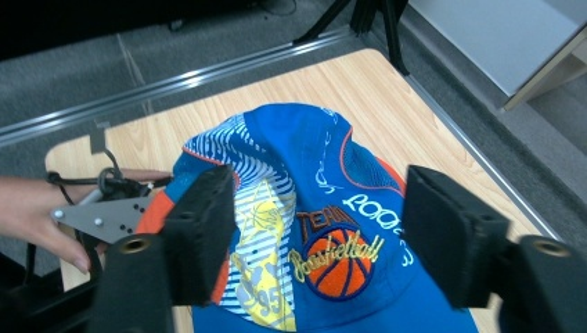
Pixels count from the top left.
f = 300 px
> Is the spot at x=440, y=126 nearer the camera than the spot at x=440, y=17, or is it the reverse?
The spot at x=440, y=126
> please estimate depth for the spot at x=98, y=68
133.3 centimetres
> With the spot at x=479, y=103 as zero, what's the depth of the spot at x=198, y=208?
-131.4 centimetres
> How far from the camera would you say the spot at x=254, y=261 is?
14.9 centimetres
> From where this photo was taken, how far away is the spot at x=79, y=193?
30.3 centimetres
